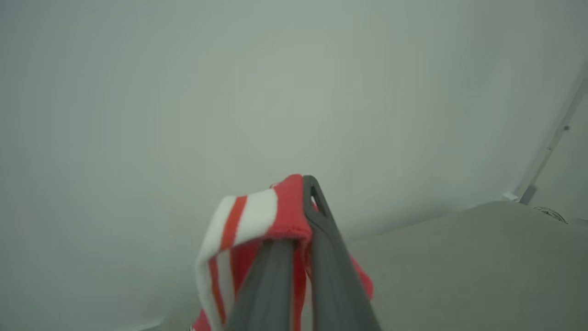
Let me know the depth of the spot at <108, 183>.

Approximately 0.319 metres.

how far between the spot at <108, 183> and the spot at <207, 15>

Approximately 0.268 metres.

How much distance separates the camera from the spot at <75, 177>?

Approximately 0.299 metres.

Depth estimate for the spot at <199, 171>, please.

Approximately 0.364 metres.

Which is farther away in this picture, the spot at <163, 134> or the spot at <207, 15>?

The spot at <163, 134>.

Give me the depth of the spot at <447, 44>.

Approximately 0.405 metres.

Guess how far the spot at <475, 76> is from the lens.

Approximately 0.464 metres.

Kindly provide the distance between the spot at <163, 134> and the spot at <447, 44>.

Approximately 0.504 metres.

